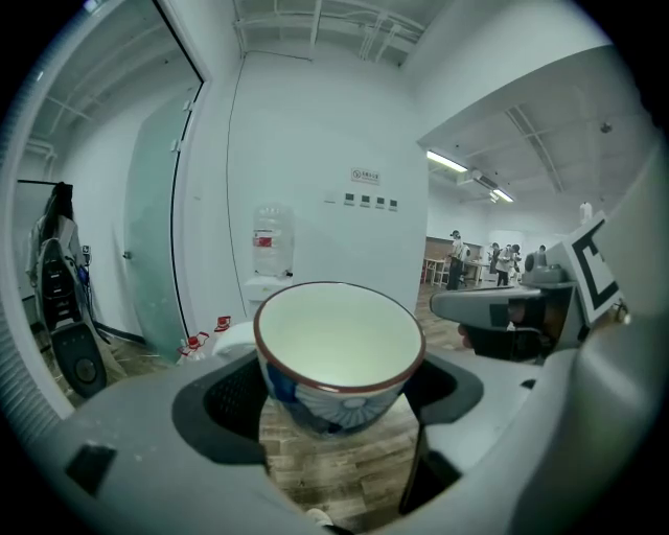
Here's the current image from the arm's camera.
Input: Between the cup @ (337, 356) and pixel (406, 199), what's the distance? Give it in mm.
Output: 1579 mm.
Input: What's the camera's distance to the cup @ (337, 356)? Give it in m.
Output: 0.072 m.
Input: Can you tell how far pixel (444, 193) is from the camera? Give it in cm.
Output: 397.1 cm.
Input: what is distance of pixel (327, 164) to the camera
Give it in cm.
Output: 112.2 cm.
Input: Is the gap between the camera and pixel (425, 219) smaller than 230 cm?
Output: Yep.
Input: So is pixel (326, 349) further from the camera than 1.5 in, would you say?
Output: Yep.
